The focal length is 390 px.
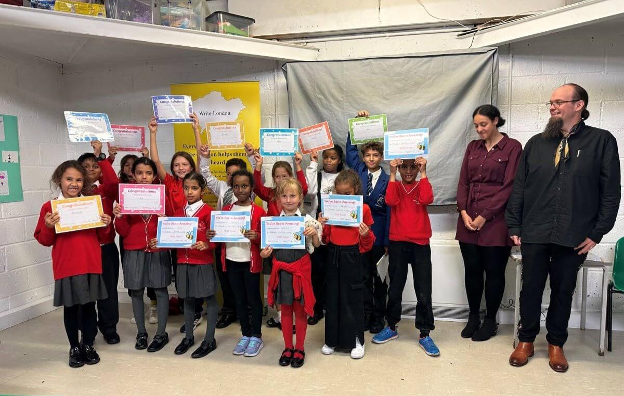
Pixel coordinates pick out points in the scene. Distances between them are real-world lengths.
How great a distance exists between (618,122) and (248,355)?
3.23m

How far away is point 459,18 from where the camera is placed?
3.17 m

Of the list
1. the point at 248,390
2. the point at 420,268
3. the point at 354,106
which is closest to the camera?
the point at 248,390

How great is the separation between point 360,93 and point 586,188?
1720mm

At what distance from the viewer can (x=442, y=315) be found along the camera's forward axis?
317cm

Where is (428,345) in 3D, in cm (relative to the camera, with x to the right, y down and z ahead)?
(77, 97, 258)

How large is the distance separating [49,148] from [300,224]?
9.25 ft

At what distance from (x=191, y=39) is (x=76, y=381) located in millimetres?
2478

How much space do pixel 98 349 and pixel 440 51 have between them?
3.40 m

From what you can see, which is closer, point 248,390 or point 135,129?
point 248,390

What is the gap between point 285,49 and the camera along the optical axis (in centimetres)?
328

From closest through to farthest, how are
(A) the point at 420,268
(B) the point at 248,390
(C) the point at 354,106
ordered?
(B) the point at 248,390 < (A) the point at 420,268 < (C) the point at 354,106

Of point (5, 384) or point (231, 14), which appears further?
point (231, 14)

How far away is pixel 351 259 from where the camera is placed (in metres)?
2.44

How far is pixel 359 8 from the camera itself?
10.9ft

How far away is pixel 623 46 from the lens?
293cm

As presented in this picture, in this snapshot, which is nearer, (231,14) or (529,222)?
(529,222)

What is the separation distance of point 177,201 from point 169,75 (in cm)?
152

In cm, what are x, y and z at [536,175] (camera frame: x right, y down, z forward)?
(136, -14, 237)

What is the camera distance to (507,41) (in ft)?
9.64

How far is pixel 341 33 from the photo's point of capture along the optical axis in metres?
3.40

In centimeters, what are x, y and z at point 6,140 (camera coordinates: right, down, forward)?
(-253, -48, 325)

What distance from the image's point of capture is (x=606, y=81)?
2.99 meters
